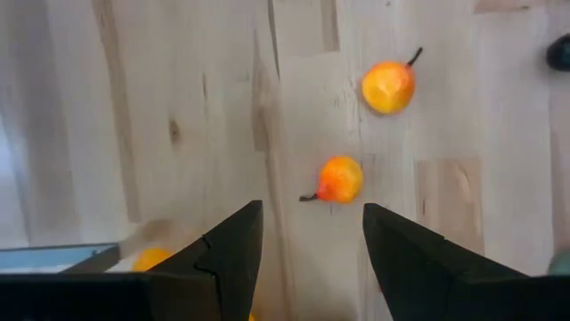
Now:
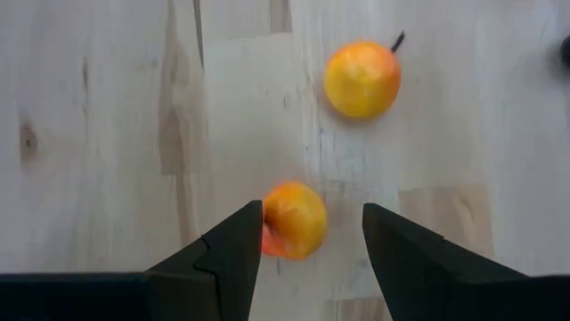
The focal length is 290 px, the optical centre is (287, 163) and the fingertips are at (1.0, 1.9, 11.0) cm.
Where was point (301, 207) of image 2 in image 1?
[346, 172]
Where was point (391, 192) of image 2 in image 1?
[408, 161]
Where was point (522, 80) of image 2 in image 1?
[515, 79]
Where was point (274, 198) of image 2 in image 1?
[329, 166]
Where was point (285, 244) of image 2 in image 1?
[336, 195]
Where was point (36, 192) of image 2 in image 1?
[181, 162]
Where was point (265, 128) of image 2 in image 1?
[322, 120]
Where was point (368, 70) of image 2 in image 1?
[392, 84]
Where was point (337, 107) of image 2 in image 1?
[372, 105]
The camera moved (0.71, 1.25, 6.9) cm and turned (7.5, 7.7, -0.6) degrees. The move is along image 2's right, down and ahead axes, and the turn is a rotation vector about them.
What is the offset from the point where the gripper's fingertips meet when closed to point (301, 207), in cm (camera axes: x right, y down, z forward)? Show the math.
In image 1: (346, 172)
Lens distortion: small
Corrected for the turn = (346, 172) rotated by (-7.5, -7.7, 0.6) degrees = (306, 210)
Shift in x = 306 - 301 = 5 px, too small to triangulate
Estimated depth ≈ 11.1 cm
Right of the camera = (x - centre x) × depth / focal length = (301 - 287) × 11.1 / 290 = 0.5 cm
Down from the camera = (y - centre y) × depth / focal length = (207 - 163) × 11.1 / 290 = 1.7 cm
Offset = (right, down, depth) - fingertips = (0.5, 1.7, 11.1) - (1.0, 1.9, 11.0) = (-0.5, -0.2, 0.1) cm
Between the fingers? yes
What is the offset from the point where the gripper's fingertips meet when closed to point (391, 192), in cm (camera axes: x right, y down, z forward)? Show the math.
In image 1: (408, 161)
Lens distortion: small
Corrected for the turn = (408, 161) rotated by (-7.5, -7.7, 0.6) degrees = (365, 199)
Shift in x = 365 - 391 = -26 px
Pixels from centre = 365 - 287 = 78 px
Depth = (focal length × move right - pixels from centre × move ahead) / shift = (290 × 0.71 - 78 × 6.9) / (-26) = (205.9 - 538.2) / (-26) = -332.3 / (-26) = 12.8 cm
Right of the camera = (x - centre x) × depth / focal length = (391 - 287) × 12.8 / 290 = 4.6 cm
Down from the camera = (y - centre y) × depth / focal length = (192 - 163) × 12.8 / 290 = 1.3 cm
Offset = (right, down, depth) - fingertips = (4.6, 1.3, 12.8) - (1.0, 1.9, 11.0) = (3.6, -0.6, 1.8) cm
Between the fingers? no
